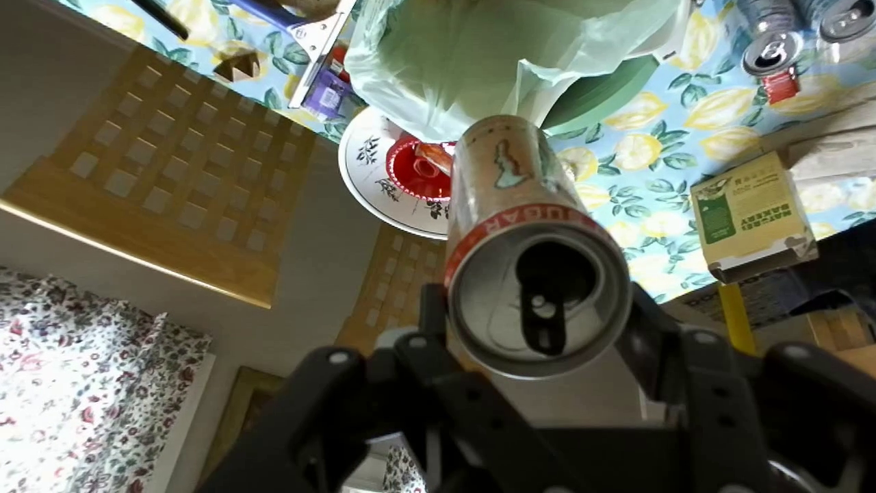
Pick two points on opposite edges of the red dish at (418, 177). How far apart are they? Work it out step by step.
Real size ≈ 6.7 cm
Edge pixels: (401, 188), (431, 163)
Size in pixels = sqrt((431 - 401)^2 + (188 - 163)^2) = 39 px
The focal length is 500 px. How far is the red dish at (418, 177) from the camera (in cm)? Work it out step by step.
Distance = focal length * real size / size in pixels = 500 * 6.7 / 39 = 85.9 cm
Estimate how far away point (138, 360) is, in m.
1.200
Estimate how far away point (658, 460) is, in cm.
8.7
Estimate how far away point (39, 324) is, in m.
1.123
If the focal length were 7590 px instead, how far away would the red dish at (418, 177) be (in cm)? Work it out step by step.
Distance = focal length * real size / size in pixels = 7590 * 6.7 / 39 = 1303.9 cm
